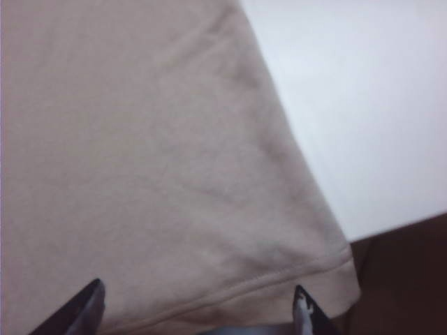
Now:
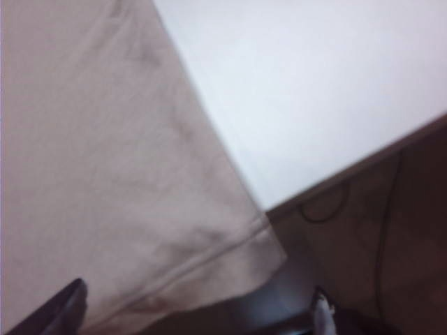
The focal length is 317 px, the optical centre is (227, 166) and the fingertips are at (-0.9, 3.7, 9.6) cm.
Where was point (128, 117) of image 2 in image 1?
[211, 128]
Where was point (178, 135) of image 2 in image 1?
[264, 155]
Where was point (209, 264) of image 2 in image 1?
[283, 284]
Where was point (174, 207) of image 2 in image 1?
[252, 222]
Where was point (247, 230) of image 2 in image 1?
[336, 257]
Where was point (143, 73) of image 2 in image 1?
[234, 91]
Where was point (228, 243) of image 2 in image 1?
[312, 267]
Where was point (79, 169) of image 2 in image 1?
[146, 167]
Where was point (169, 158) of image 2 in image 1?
[250, 174]
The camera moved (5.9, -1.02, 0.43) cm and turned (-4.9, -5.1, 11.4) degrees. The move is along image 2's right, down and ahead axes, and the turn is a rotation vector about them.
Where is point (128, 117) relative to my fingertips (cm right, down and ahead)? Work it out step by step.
Same point in image 1: (211, 128)
Lens distortion: small
Corrected for the turn = (211, 128) rotated by (4.9, 5.1, -11.4) degrees = (229, 102)
Shift in x = 229 − 128 = 101 px
Pixels from centre = 229 − 227 = 2 px
Depth = (focal length × move right − pixels from centre × move ahead) / shift = (317 × 5.9 − 2 × 0.43) / 101 = (1870.3 − 0.86) / 101 = 1869.44 / 101 = 18.5 cm
Right of the camera = (x − centre x) × depth / focal length = (128 − 227) × 18.5 / 317 = -5.8 cm
Down from the camera = (y − centre y) × depth / focal length = (117 − 166) × 18.5 / 317 = -2.9 cm
From the fingertips = (right, down, depth) − fingertips = (-5.8, -2.9, 18.5) − (-0.9, 3.7, 9.6) = (-4.9, -6.6, 8.9) cm
Would closing now pinch that exact spot? no
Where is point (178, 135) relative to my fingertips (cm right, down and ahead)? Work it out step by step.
Same point in image 1: (264, 155)
Lens distortion: small
Corrected for the turn = (264, 155) rotated by (4.9, 5.1, -11.4) degrees = (287, 117)
Shift in x = 287 − 178 = 109 px
Pixels from centre = 287 − 227 = 60 px
Depth = (focal length × move right − pixels from centre × move ahead) / shift = (317 × 5.9 − 60 × 0.43) / 109 = (1870.3 − 25.8) / 109 = 1844.5 / 109 = 16.9 cm
Right of the camera = (x − centre x) × depth / focal length = (178 − 227) × 16.9 / 317 = -2.6 cm
Down from the camera = (y − centre y) × depth / focal length = (135 − 166) × 16.9 / 317 = -1.7 cm
From the fingertips = (right, down, depth) − fingertips = (-2.6, -1.7, 16.9) − (-0.9, 3.7, 9.6) = (-1.7, -5.4, 7.3) cm
Would closing now pinch that exact spot? no
